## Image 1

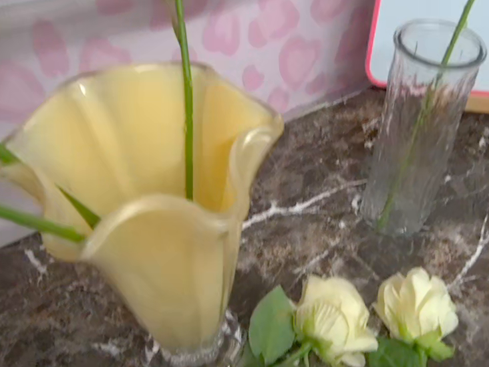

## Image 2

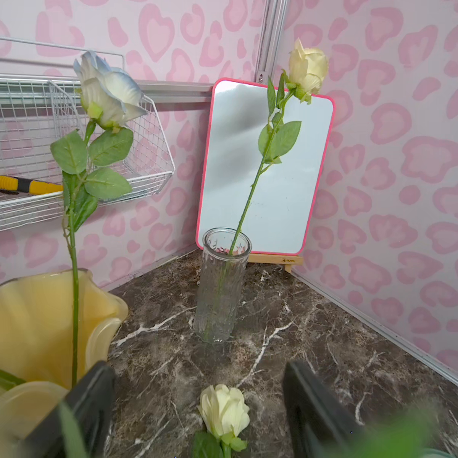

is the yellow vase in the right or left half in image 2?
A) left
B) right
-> A
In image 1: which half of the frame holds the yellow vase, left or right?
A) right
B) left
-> B
